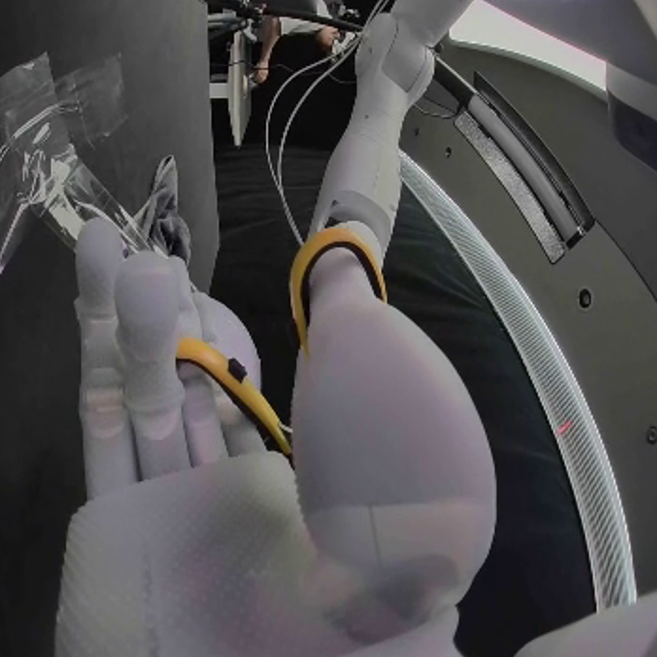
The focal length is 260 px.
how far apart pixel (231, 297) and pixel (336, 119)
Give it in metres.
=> 2.331 metres
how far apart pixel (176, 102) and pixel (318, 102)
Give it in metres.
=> 2.620 metres
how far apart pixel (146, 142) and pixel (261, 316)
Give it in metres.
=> 0.844 metres
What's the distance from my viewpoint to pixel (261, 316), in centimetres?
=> 107.7 centimetres
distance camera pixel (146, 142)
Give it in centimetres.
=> 25.1 centimetres
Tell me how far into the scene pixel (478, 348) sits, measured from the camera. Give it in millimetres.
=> 1316 millimetres
